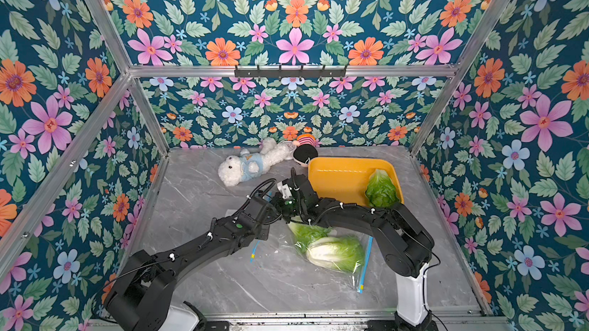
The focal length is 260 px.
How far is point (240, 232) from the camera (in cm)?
61.2
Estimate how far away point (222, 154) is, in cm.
121.6
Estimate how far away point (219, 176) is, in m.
1.06
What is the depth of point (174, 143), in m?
1.25
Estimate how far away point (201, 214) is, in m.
1.00
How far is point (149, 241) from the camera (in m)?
0.95
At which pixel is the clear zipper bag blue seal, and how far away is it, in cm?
(344, 252), 82.3 cm
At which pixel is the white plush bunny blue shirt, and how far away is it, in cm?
(232, 170), 104.5 cm
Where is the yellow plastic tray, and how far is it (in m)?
(343, 178), 1.108 m
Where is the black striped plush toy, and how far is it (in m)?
(305, 149), 1.134 m
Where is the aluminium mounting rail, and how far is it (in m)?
(302, 328), 0.767 m
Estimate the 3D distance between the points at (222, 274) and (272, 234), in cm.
21.8
